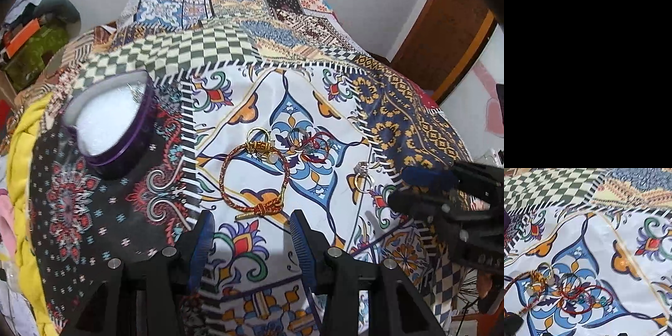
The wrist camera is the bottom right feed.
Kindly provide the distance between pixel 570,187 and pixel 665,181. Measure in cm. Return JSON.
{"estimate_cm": 14.6}

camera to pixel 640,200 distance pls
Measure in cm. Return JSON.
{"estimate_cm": 21.1}

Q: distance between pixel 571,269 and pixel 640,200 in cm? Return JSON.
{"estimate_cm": 11.7}

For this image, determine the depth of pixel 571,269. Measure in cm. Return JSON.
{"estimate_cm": 17.9}

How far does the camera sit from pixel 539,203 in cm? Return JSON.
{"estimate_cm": 23.5}

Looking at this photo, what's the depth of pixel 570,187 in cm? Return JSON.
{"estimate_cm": 23.6}

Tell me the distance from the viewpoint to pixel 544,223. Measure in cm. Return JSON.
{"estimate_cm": 21.2}

